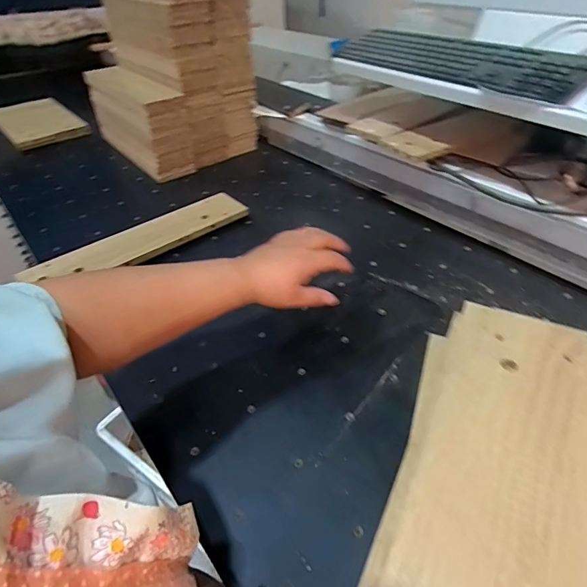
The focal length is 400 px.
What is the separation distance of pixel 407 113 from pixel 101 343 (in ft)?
2.32

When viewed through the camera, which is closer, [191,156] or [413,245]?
[413,245]

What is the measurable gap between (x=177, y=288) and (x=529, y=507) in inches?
13.58

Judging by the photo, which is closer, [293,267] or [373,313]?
[293,267]

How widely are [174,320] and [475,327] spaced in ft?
1.05

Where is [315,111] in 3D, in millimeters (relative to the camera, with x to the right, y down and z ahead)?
(51, -426, 918)

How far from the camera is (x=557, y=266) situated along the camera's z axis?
58.4 centimetres

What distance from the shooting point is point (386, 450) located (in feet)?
1.40

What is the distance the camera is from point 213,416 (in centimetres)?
47.4

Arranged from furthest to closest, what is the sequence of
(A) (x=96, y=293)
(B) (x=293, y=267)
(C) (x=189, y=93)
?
(C) (x=189, y=93), (B) (x=293, y=267), (A) (x=96, y=293)

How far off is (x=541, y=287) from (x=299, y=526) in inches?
18.58

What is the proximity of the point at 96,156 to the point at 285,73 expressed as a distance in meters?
0.61

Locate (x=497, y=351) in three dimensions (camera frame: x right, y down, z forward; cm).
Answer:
(20.4, 5.8, 39.8)

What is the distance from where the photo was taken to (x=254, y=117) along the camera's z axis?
1.00 meters

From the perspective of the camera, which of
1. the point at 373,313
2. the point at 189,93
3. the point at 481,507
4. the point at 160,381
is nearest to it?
the point at 481,507

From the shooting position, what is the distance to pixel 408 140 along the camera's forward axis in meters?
0.67

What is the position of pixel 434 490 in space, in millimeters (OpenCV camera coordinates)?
(107, 149, 313)

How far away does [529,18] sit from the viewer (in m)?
0.59

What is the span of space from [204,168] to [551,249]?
751 millimetres

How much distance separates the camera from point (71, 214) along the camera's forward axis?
860 mm

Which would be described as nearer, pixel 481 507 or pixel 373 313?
pixel 481 507

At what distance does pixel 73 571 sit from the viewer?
202mm

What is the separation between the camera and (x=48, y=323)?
12.43 inches
